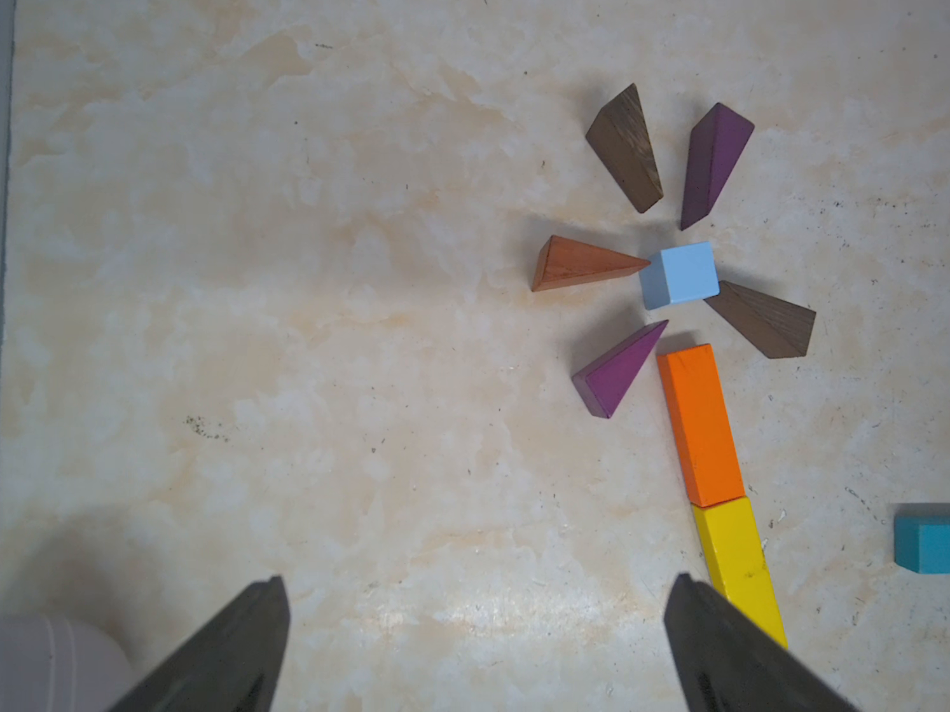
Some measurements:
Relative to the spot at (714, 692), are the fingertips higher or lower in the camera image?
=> Higher.
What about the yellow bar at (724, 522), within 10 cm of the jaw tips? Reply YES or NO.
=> NO.
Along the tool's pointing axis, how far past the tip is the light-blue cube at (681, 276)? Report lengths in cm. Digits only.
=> 17.1
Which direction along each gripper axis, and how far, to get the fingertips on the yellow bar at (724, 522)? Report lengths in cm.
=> right by 15.3, then down by 11.0, then forward by 12.2
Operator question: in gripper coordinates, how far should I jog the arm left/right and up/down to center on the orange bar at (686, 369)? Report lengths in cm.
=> right by 13.2, then down by 3.5
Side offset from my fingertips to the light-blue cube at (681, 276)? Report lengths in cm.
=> right by 12.2
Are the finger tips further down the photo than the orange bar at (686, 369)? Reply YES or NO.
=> YES.
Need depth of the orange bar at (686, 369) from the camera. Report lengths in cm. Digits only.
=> 25.6
